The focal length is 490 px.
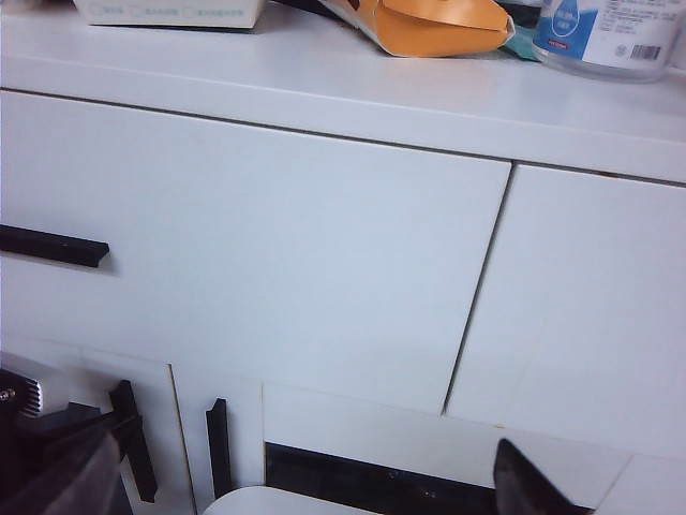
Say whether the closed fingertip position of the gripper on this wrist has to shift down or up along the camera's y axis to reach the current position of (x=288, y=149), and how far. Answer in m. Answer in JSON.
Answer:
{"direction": "up", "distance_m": 0.090}

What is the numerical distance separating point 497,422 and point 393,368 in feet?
0.27

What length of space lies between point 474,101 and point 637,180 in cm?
8.3

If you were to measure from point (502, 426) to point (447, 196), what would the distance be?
0.581 ft

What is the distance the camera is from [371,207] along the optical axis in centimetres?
25.4

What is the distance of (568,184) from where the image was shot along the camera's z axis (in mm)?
229

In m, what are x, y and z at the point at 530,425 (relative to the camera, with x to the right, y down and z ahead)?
(0.120, 0.112, 0.324)

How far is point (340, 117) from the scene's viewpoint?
0.23m

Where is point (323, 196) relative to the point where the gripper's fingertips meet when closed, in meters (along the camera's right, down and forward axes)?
(-0.005, -0.068, 0.159)

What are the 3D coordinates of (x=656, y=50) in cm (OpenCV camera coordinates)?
(17.4, -11.6, 27.6)

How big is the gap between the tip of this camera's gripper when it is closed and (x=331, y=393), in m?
0.25

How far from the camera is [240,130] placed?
0.798 ft

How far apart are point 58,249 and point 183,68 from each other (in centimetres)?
13.6

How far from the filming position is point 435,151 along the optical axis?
232 mm

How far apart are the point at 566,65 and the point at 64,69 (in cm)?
27.9

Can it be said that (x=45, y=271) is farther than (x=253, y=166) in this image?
Yes

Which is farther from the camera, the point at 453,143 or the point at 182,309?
the point at 182,309

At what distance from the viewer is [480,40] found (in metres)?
0.30

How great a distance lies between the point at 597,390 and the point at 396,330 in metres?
0.13

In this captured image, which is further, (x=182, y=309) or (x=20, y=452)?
(x=182, y=309)

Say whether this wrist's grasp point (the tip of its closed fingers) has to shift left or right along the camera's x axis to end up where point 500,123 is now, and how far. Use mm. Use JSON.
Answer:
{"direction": "right", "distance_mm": 77}

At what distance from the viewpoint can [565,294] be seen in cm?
26.2

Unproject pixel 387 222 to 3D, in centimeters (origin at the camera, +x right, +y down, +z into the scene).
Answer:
(2.0, -1.8, 25.7)

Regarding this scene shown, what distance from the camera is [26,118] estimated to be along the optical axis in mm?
261

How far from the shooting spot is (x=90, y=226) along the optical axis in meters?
0.29
